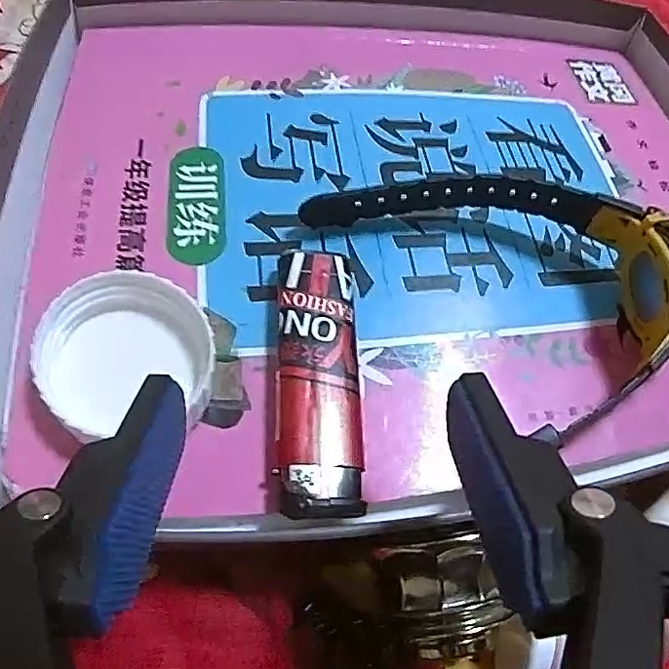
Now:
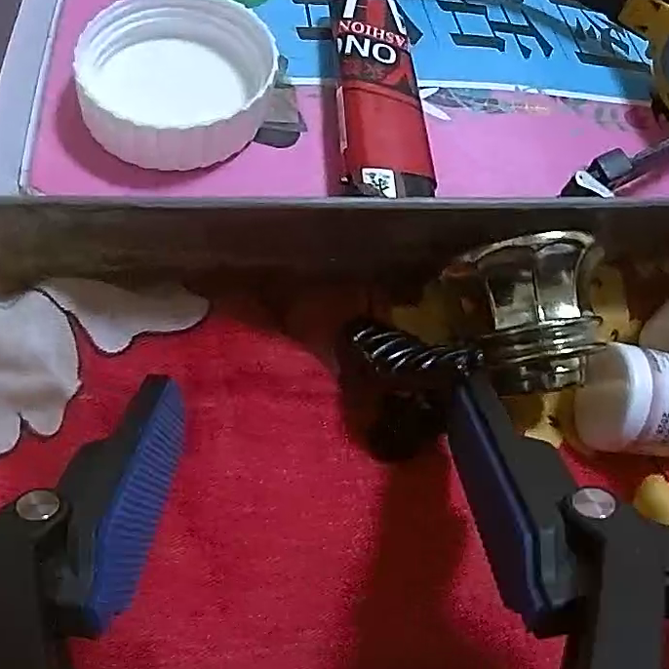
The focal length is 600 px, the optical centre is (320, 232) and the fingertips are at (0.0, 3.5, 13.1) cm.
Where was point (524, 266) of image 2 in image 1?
[426, 567]
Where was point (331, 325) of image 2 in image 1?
[269, 584]
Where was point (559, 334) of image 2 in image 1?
[466, 617]
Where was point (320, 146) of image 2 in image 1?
[261, 427]
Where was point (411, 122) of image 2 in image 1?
[343, 407]
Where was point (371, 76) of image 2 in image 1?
[307, 360]
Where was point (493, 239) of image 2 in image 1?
[403, 539]
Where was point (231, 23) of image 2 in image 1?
[176, 308]
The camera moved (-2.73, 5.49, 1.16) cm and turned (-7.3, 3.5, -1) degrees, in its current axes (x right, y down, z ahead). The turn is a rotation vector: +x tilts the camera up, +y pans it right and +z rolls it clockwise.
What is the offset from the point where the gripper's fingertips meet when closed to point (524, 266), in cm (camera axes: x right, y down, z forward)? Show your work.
Same point in image 1: (426, 567)
Lens distortion: too large to triangulate
Depth by eye: about 12.4 cm
Right of the camera: about 4.4 cm
Down from the camera: about 0.7 cm
Offset = (right, down, depth) - fingertips = (4.4, 0.7, 12.4) - (0.0, 3.5, 13.1) = (4.4, -2.8, -0.7) cm
Between the fingers? no
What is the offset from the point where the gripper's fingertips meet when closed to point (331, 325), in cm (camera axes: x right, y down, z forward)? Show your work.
Same point in image 1: (269, 584)
Lens distortion: too large to triangulate
Depth by eye: about 13.9 cm
Right of the camera = (x - centre x) * depth / focal length = (331 - 320) * 13.9 / 600 = 0.3 cm
Down from the camera = (y - centre y) * depth / focal length = (325 - 232) * 13.9 / 600 = 2.2 cm
Offset = (right, down, depth) - fingertips = (0.3, 2.2, 13.9) - (0.0, 3.5, 13.1) = (0.3, -1.3, 0.8) cm
Between the fingers? maybe
